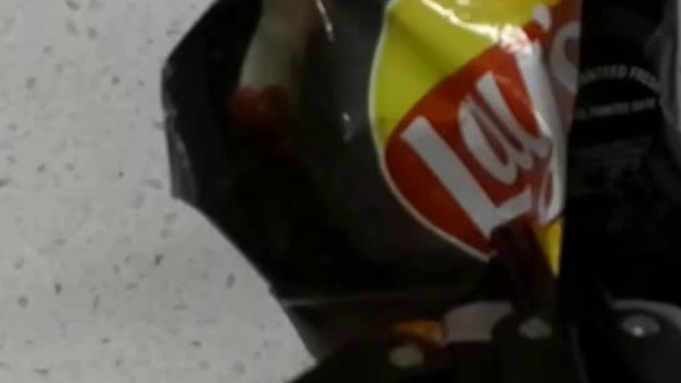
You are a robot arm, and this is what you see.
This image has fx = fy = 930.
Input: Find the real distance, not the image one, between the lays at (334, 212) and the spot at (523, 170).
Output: 34 millimetres
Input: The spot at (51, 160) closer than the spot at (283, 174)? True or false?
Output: False
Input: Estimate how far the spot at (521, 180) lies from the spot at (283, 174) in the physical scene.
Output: 42 millimetres
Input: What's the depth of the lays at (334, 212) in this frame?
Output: 160 millimetres
